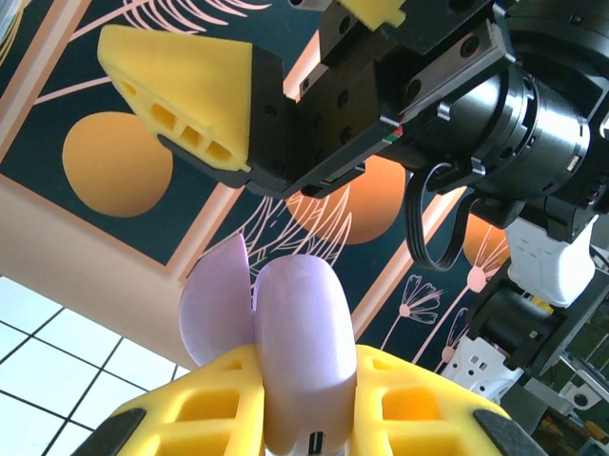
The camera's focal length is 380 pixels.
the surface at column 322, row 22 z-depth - 16 centimetres
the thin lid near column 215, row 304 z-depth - 9 centimetres
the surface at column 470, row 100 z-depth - 13 centimetres
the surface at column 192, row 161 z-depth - 16 centimetres
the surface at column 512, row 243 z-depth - 32 centimetres
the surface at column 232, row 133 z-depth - 15 centimetres
